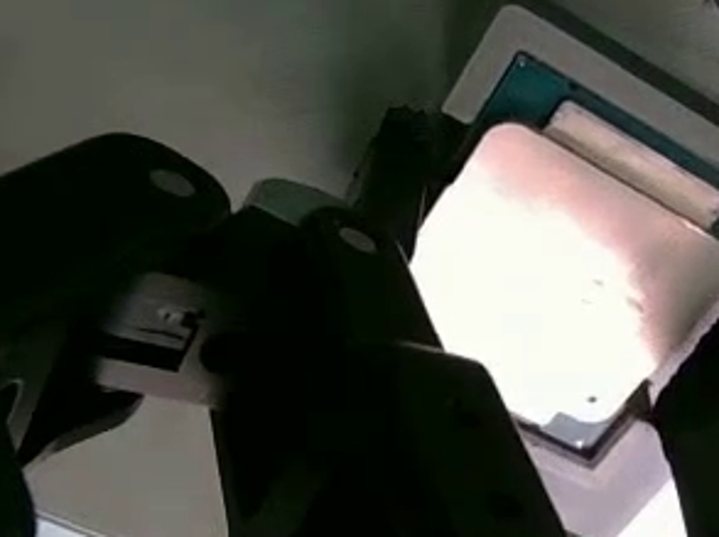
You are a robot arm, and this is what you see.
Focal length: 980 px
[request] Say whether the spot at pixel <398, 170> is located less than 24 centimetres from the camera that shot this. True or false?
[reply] true
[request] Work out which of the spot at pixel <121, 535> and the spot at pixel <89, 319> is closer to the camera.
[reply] the spot at pixel <89, 319>
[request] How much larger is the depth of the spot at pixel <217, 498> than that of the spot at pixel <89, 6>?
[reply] 4.7 centimetres
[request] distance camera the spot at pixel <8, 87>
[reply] 15.5 centimetres
